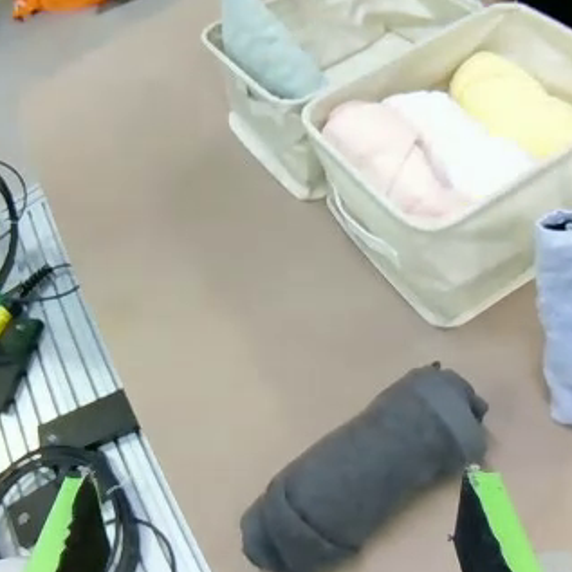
**Question:** For grasp planning: is the width of the dark grey roll less than 3 cm? Write 1 for yes and 0 for no.
**Answer:** 0

**Question:** Which way, right or left, should the dark grey roll be shifted to be centred horizontally in the image?
**Answer:** Left

